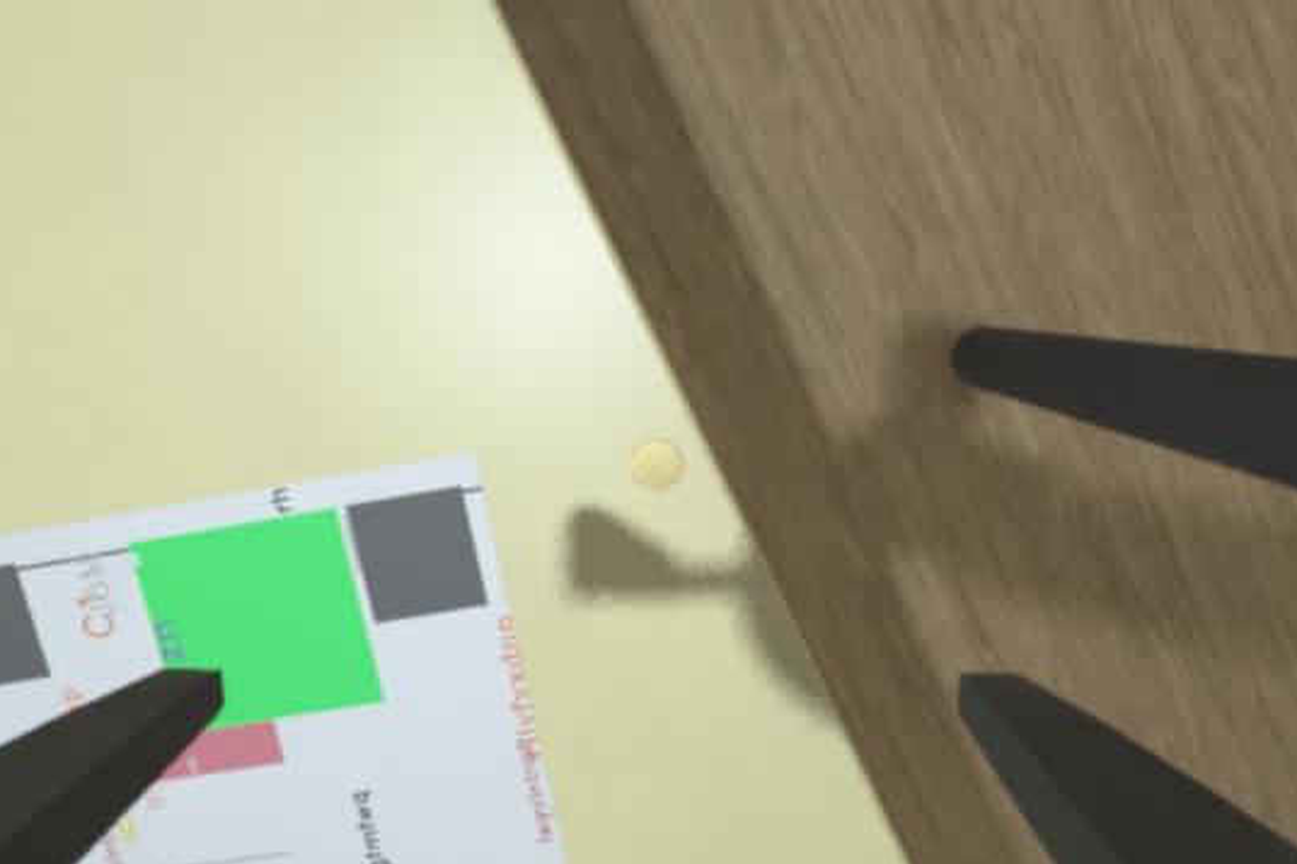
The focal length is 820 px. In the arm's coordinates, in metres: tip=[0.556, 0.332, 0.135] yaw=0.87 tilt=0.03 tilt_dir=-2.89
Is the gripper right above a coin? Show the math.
Coin: at (656, 465)
Going straight down, the gripper lands at: (646, 443)
Gap right in the picture ≈ 0.004 m
Gap up in the picture ≈ -0.009 m
Picture right, in the arm's axes = (cos(yaw), sin(yaw)) = (cos(0.87), sin(0.87)) = (0.645, 0.764)
Picture up, in the arm's axes = (-sin(yaw), cos(yaw)) = (-0.764, 0.645)
Move = gap right * picture right + gap up * picture up = 0.004 * (0.645, 0.764) + (-0.009) * (-0.764, 0.645) = (0.009, -0.003) m
Goal = tip + move = (0.556, 0.332) + (0.009, -0.003) = (0.565, 0.329) m
Length of the move = sqrt(0.009^2 + (-0.003)^2) = 0.009 m
Lined up (within 0.02 m)? 0.009 < 0.02, so yes
